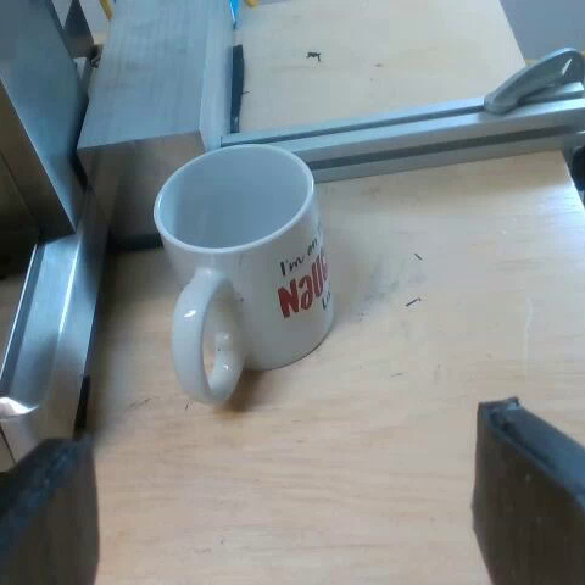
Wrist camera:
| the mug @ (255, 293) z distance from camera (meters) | 0.36 |
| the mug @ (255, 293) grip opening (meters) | 0.08 |
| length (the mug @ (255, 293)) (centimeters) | 12 |
